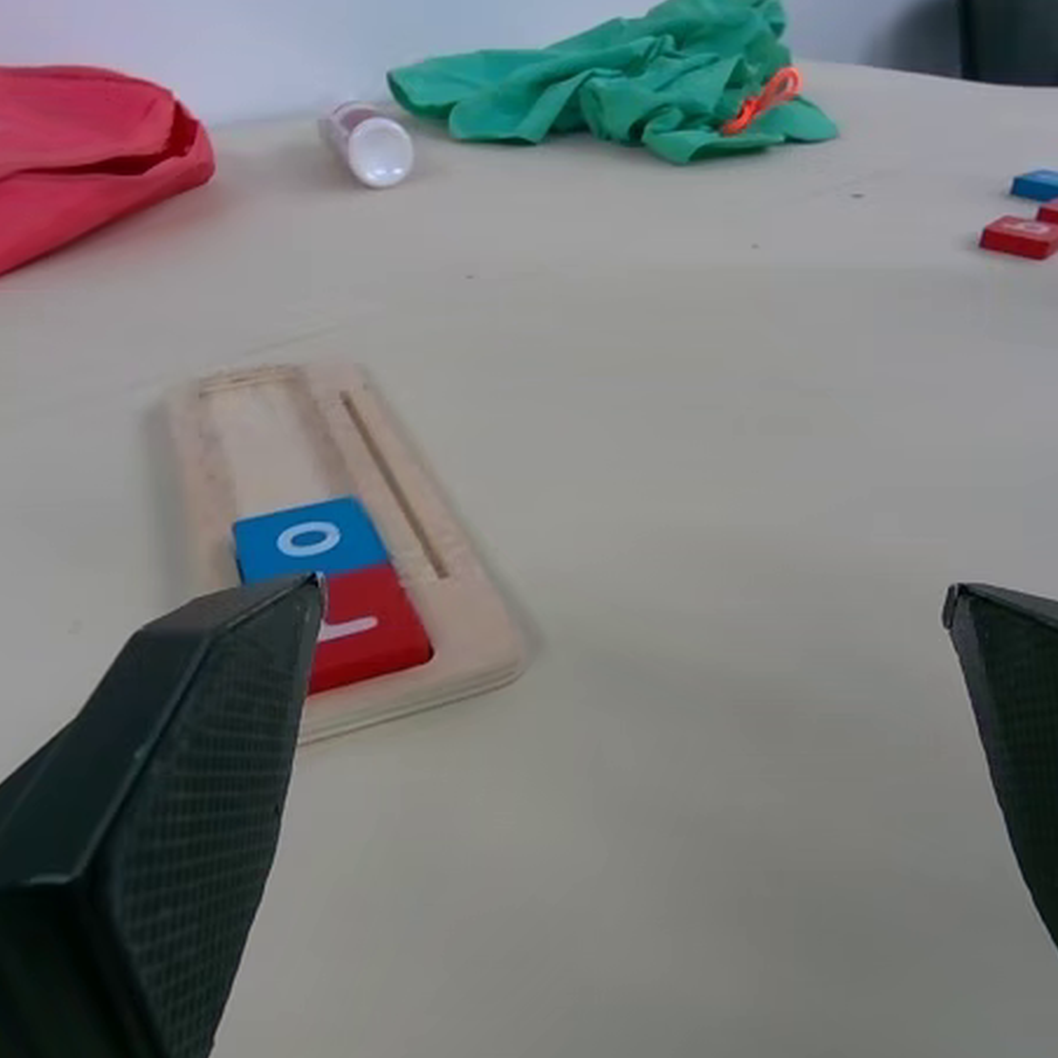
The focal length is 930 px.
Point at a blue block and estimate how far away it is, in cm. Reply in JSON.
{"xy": [331, 539], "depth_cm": 21.5}
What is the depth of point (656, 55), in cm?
59.8
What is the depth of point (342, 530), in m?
0.217
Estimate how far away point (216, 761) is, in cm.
7.1
